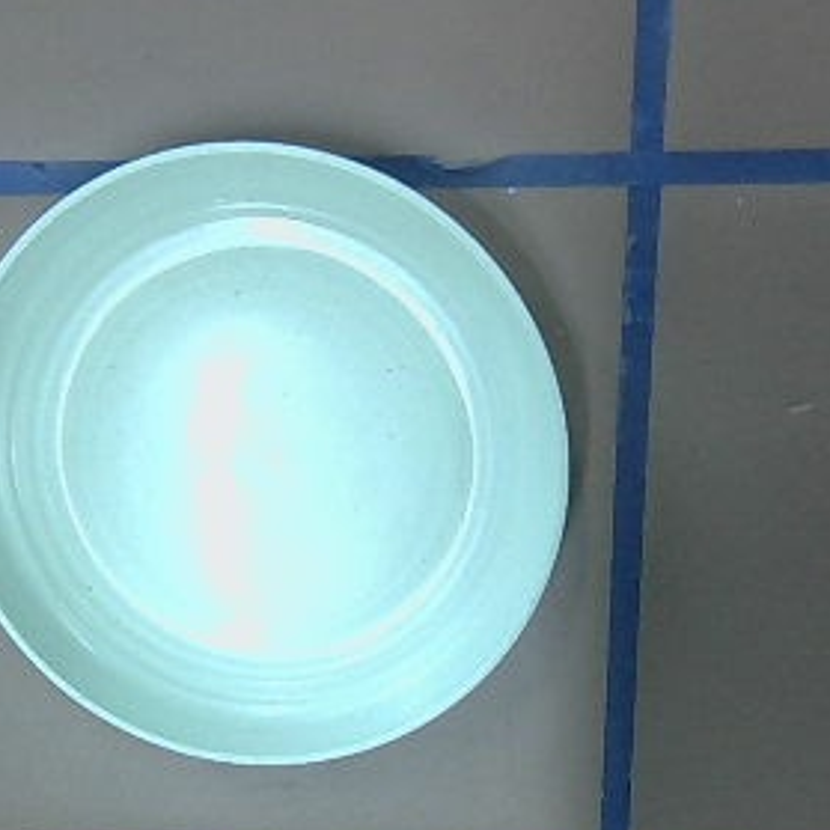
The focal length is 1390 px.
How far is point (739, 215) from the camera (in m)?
0.421
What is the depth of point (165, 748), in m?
0.493
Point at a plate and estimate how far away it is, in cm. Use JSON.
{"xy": [254, 447], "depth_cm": 45.1}
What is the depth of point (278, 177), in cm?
41.3
